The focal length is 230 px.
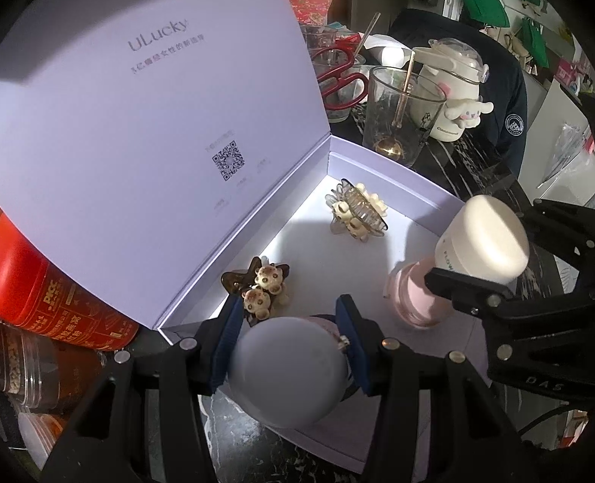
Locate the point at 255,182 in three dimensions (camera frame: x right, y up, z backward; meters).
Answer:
(-0.029, 0.042, -0.158)

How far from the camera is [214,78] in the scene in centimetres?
10.1

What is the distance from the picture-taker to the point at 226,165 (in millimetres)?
133

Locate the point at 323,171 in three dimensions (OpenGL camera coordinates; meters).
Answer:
(0.028, 0.074, -0.239)

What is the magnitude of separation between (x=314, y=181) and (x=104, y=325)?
23.9cm

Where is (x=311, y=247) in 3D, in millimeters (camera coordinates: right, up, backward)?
(13, -6, -215)

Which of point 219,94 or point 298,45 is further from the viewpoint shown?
point 298,45

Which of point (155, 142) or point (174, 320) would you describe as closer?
point (155, 142)

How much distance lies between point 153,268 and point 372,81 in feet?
0.820

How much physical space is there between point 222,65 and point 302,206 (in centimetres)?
15.8

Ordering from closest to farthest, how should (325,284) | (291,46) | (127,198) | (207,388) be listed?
(207,388) → (127,198) → (291,46) → (325,284)

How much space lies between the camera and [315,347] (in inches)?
3.31

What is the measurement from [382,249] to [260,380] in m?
0.173

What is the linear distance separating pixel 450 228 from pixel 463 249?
0.017 metres

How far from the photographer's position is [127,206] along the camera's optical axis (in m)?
0.092

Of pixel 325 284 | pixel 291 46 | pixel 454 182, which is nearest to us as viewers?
pixel 291 46

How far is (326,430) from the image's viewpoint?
0.138 m

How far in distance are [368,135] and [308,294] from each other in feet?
0.631

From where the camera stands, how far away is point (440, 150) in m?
0.290

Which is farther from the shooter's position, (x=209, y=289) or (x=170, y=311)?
(x=209, y=289)

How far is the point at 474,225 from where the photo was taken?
0.092 m

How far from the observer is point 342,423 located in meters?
0.142

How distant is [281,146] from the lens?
164 millimetres
